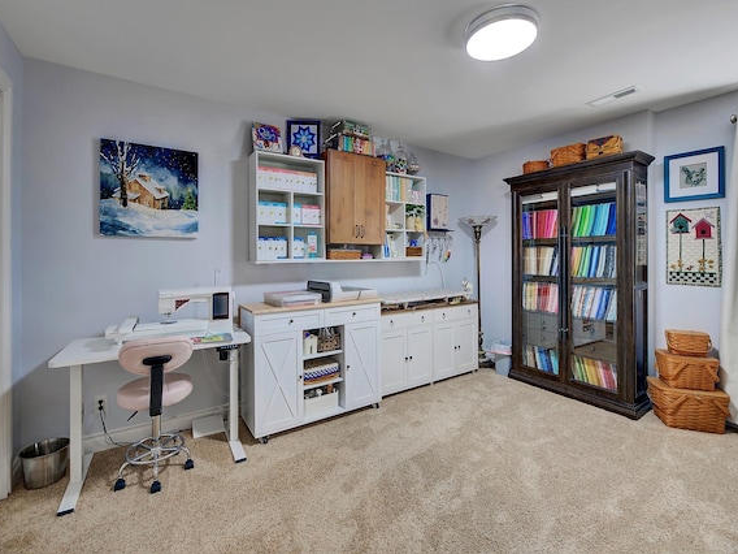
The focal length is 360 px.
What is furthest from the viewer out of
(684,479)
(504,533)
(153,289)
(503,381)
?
(503,381)

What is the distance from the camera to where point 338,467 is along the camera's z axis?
2.20 m

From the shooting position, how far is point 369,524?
1727mm

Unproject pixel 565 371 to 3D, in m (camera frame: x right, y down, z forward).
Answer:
(1.81, 0.87, 3.30)

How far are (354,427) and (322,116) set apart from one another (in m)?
2.58

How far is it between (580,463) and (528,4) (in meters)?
2.58

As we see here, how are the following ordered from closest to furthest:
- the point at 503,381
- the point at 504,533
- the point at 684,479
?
the point at 504,533 → the point at 684,479 → the point at 503,381

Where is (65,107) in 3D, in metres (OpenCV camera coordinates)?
(-1.95, -1.09, 2.28)

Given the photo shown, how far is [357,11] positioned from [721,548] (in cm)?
298

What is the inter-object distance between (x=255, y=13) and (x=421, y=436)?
2.77 metres

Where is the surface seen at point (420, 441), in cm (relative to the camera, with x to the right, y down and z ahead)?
(36, 115, 250)

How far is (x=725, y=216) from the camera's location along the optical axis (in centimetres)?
269

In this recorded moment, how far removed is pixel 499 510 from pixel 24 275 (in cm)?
307

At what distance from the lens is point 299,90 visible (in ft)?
8.54

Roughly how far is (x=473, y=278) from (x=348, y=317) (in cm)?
214

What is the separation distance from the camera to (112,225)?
2.40m

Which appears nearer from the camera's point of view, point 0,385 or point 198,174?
point 0,385

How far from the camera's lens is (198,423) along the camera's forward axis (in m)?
2.68

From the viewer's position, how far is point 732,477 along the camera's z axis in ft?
6.76

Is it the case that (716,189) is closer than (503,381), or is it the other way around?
(716,189)

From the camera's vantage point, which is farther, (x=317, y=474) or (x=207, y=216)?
(x=207, y=216)

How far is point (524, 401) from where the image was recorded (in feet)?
10.4

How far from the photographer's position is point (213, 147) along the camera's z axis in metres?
2.78
